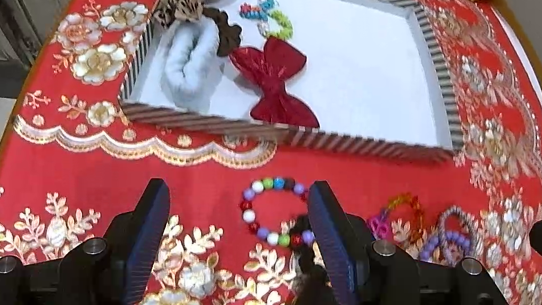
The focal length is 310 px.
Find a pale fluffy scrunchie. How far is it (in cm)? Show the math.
Position in the image: (194, 43)
Opposite edges: (167, 57), (210, 64)
Apparent size = sqrt((210 - 167)^2 + (64 - 57)^2) = 44 px
Physical size ≈ 3.9 cm
Depth = focal length * physical size / apparent size = 310 * 3.9 / 44 = 27.5 cm
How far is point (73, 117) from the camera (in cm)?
28.1
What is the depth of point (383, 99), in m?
0.313
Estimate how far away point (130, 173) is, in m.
0.258
